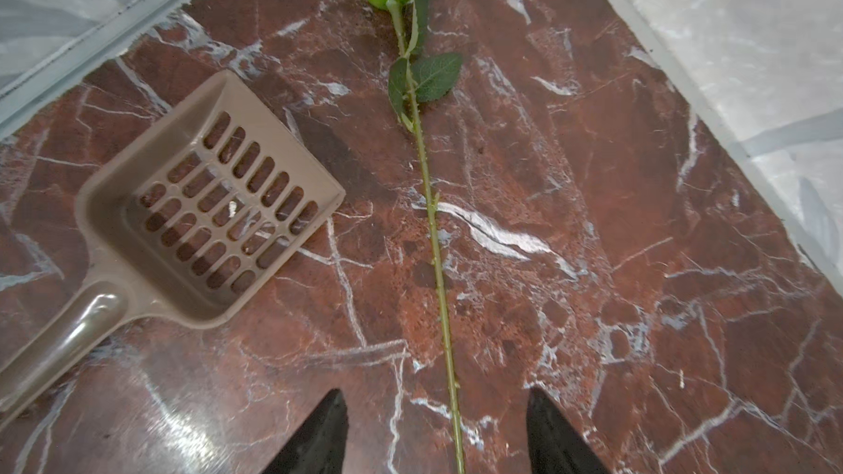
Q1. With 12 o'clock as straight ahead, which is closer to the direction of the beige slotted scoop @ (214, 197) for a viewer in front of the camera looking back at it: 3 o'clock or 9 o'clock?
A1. 3 o'clock

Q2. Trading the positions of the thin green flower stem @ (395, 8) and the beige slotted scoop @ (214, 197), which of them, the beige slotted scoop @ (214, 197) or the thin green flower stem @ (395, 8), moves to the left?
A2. the thin green flower stem

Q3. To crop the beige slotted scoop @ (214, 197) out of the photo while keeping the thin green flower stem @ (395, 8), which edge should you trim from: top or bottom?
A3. bottom

